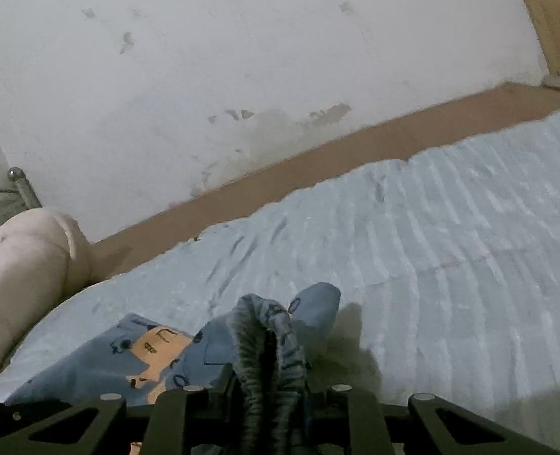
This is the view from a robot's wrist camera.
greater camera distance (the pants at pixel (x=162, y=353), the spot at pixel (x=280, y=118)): the spot at pixel (x=280, y=118)
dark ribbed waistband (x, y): (x=263, y=333)
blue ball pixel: not in the image
